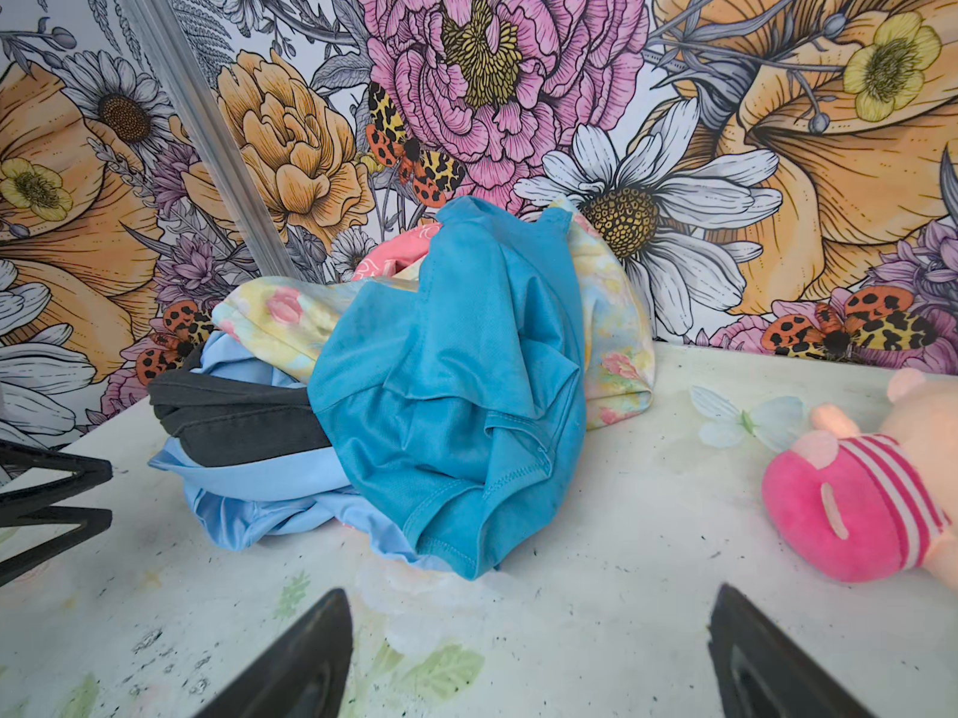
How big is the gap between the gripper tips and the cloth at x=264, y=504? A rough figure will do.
13 inches
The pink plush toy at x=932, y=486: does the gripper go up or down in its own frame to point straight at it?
down
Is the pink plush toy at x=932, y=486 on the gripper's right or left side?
right
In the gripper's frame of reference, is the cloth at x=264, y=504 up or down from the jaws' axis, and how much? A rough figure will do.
down by 6 inches
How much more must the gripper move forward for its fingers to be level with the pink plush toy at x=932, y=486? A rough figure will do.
5 inches
